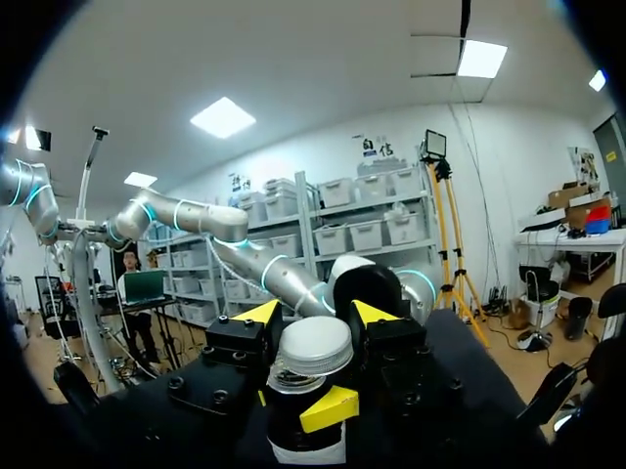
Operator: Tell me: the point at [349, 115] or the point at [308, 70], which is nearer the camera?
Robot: It looks like the point at [308, 70] is nearer.
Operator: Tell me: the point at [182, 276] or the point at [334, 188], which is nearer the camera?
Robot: It looks like the point at [334, 188] is nearer.
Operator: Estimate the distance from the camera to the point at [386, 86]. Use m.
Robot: 1.73 m, roughly.
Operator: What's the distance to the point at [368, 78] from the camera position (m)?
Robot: It's 1.63 m away.
